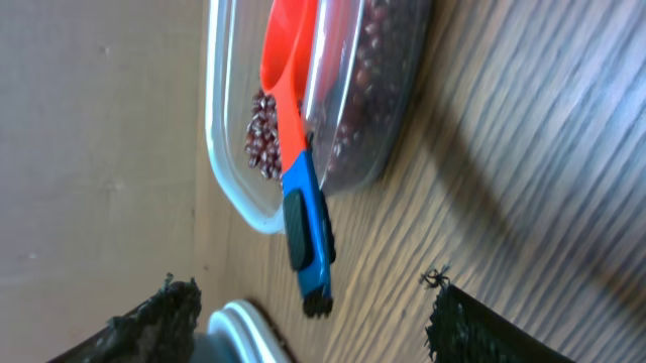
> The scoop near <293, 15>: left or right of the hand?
left
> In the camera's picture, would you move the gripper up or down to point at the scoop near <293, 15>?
up
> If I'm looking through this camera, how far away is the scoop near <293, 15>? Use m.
0.18 metres
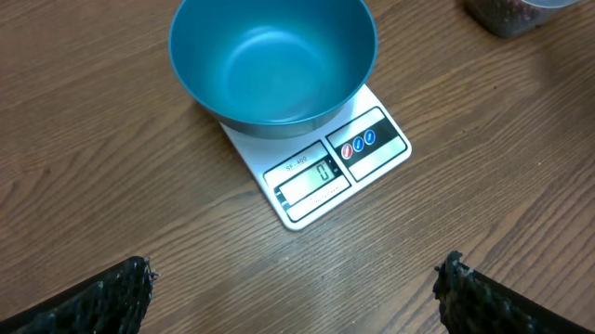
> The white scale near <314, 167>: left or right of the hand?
right
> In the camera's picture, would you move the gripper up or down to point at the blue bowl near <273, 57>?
up
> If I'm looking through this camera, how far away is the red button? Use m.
0.30 metres
